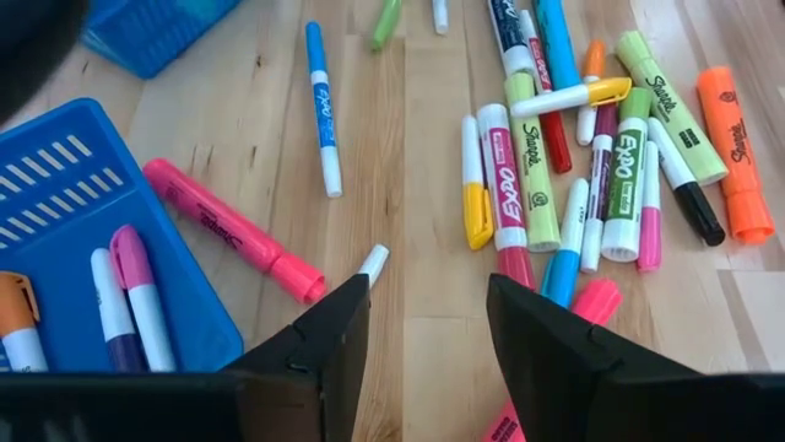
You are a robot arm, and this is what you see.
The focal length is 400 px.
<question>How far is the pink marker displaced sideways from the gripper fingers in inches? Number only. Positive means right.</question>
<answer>-3.7</answer>
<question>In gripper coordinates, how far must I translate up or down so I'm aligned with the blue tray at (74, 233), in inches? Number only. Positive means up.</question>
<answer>-0.9</answer>
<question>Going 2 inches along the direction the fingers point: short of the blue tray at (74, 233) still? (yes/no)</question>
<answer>yes</answer>
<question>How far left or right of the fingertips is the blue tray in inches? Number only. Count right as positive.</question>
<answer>-7.4</answer>
